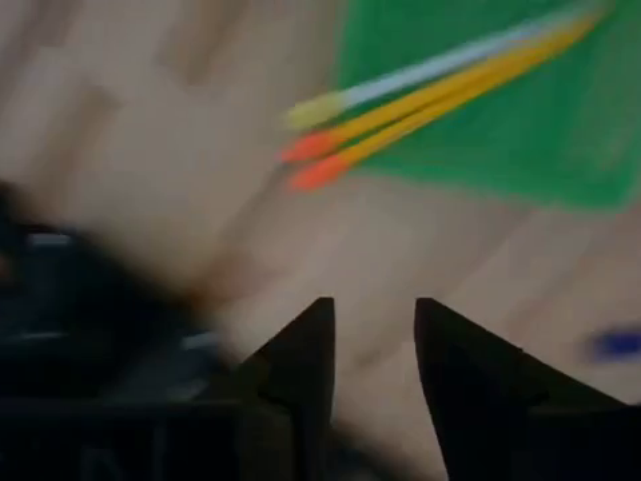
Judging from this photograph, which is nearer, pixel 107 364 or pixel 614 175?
pixel 614 175

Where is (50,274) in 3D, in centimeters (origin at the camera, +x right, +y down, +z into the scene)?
(-16.4, 2.1, 26.8)

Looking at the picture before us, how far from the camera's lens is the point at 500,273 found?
0.917ft

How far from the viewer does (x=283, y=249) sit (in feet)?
0.918

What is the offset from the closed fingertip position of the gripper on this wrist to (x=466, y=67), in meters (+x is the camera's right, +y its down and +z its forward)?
(0.053, -0.101, 0.090)

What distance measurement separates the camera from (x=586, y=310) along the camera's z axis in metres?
0.287

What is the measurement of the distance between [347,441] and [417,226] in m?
0.174

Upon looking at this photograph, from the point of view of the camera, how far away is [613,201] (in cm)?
20.3

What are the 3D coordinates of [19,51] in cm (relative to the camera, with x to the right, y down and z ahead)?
(-16.6, -10.4, 24.5)

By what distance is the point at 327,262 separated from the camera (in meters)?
0.282

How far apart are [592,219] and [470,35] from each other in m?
0.138

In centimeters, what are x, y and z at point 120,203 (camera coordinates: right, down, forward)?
(-12.4, -2.3, 27.4)

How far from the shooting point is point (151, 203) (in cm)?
27.3

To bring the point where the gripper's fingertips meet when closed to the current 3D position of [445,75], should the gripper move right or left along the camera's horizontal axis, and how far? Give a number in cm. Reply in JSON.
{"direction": "right", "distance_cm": 4.2}

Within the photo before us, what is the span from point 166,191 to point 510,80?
0.697 ft

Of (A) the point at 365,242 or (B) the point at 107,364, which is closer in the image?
(B) the point at 107,364

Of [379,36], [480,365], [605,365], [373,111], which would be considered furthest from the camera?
[605,365]

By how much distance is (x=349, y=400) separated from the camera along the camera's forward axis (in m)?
0.321

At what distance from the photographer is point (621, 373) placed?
0.303 meters

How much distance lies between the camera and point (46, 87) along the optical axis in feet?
0.823

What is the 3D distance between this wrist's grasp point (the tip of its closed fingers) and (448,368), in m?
0.031

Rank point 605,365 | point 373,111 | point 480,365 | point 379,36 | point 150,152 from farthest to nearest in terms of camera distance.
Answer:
point 605,365 > point 150,152 > point 379,36 > point 373,111 > point 480,365

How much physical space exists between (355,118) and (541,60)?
4.86 inches

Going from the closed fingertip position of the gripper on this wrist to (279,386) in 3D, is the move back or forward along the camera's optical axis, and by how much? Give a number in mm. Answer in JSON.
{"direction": "back", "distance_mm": 46}

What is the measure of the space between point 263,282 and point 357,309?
0.065 meters

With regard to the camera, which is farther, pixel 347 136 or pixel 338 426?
pixel 338 426
